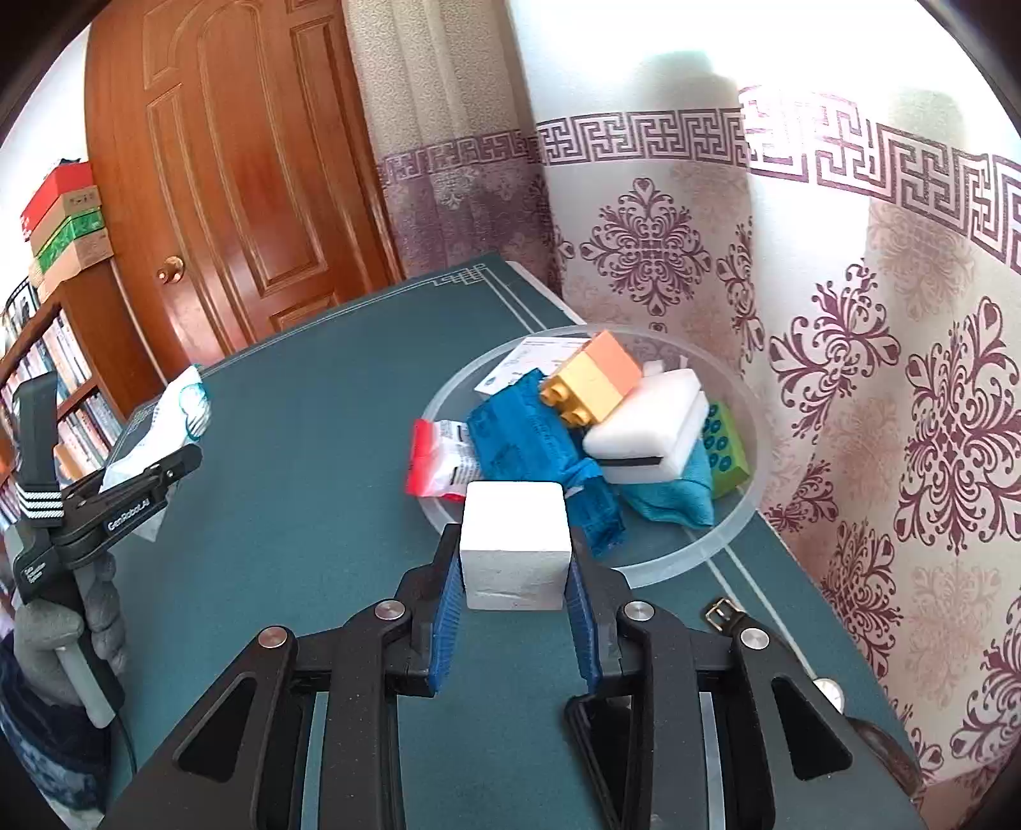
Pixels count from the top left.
Q1. If this photo were printed on thin paper and held up to a light, would the green brick at 727,454 look to the left or right of the red-and-white sachet at 441,460 when seen from the front?
A1. right

Q2. If the green brick at 727,454 were knocked directly away from the red-and-white sachet at 441,460, would it slide toward the left or right edge of the picture?
A2. right

